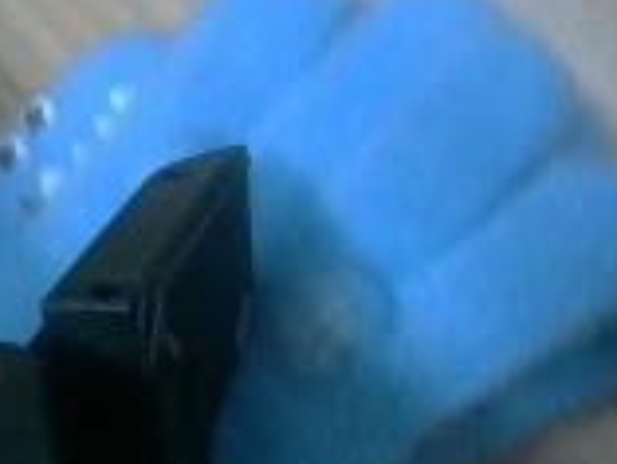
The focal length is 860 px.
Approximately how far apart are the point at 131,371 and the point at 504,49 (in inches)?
2.21

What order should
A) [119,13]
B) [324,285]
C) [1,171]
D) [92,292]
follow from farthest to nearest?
[119,13] → [1,171] → [324,285] → [92,292]

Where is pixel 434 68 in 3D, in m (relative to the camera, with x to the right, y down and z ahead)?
(0.015, -0.019, 0.097)

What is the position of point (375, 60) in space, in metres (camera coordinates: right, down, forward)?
(0.008, -0.020, 0.101)

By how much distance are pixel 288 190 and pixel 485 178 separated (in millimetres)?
22

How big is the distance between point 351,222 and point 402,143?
0.41 inches

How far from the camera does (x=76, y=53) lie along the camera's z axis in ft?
0.480

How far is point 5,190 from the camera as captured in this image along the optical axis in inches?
4.58

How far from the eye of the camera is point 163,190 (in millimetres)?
88

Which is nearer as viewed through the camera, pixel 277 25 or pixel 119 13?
pixel 277 25

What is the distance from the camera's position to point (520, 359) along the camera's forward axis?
0.279ft

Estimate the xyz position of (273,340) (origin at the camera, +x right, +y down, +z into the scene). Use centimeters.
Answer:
(-0.3, 1.1, 9.2)

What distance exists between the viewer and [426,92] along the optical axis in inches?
3.79

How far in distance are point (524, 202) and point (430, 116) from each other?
0.015 meters

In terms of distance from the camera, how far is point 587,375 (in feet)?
0.342

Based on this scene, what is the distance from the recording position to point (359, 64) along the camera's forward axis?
0.333ft

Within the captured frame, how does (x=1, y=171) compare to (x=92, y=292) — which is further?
(x=1, y=171)

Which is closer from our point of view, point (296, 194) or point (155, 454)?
point (155, 454)

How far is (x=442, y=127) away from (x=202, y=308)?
3.4 centimetres

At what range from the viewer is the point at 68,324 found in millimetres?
69

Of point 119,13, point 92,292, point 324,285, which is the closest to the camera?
point 92,292

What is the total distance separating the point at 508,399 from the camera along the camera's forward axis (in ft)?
0.306

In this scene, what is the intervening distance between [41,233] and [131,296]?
4.3 centimetres
